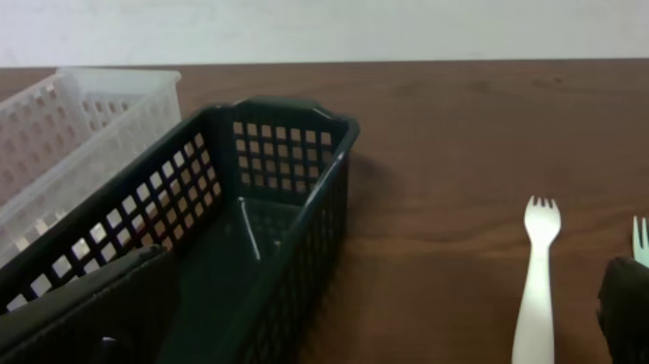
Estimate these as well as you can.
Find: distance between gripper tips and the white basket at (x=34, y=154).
0.393 metres
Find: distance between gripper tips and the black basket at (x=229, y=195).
0.300 metres
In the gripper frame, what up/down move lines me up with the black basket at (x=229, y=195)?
down 0.135 metres
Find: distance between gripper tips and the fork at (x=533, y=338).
0.208 metres
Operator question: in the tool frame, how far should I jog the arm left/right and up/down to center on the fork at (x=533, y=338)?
right 0.085 metres; down 0.151 metres
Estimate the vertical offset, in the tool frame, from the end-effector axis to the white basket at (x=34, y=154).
down 0.104 metres
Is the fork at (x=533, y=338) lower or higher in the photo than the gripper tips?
lower
